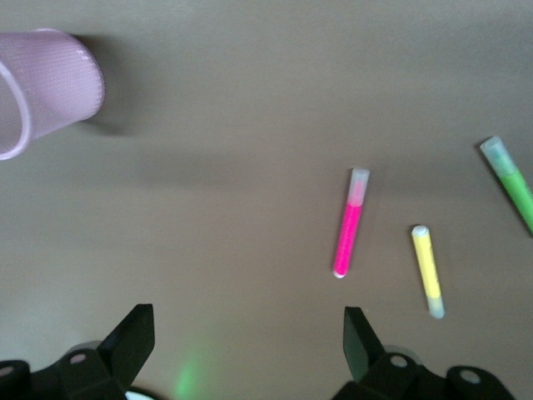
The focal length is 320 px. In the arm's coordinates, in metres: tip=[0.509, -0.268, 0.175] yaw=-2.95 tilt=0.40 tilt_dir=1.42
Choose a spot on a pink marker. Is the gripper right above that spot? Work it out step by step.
Pink marker: pixel (360, 175)
Going straight down, the gripper lands at: (283, 183)
Offset right in the image ≈ 0.075 m
Offset up in the image ≈ 0.013 m
Image right, in the arm's axes = (cos(yaw), sin(yaw)) = (cos(-2.95), sin(-2.95)) = (-0.982, -0.190)
Image up, in the arm's axes = (-sin(yaw), cos(yaw)) = (0.190, -0.982)
Move = offset right × image right + offset up × image up = 0.075 × (-0.982, -0.190) + 0.013 × (0.190, -0.982) = (-0.071, -0.027) m
Goal = tip + move = (0.509, -0.268) + (-0.071, -0.027) = (0.438, -0.295) m
Distance to move = √((-0.071)² + (-0.027)²) = 0.076 m
Lined up (within 0.02 m)? 0.076 ≥ 0.02, so no
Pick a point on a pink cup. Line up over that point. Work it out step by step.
Pink cup: pixel (51, 75)
Going straight down, the gripper lands at: (283, 183)
Offset right in the image ≈ -0.169 m
Offset up in the image ≈ 0.110 m
Image right, in the arm's axes = (cos(yaw), sin(yaw)) = (cos(-2.95), sin(-2.95)) = (-0.982, -0.190)
Image up, in the arm's axes = (-sin(yaw), cos(yaw)) = (0.190, -0.982)
Move = offset right × image right + offset up × image up = -0.169 × (-0.982, -0.190) + 0.110 × (0.190, -0.982) = (0.187, -0.076) m
Goal = tip + move = (0.509, -0.268) + (0.187, -0.076) = (0.696, -0.344) m
Distance to move = √(0.187² + (-0.076)²) = 0.202 m
Lined up to begin with (within 0.02 m)? 0.202 ≥ 0.02, so no
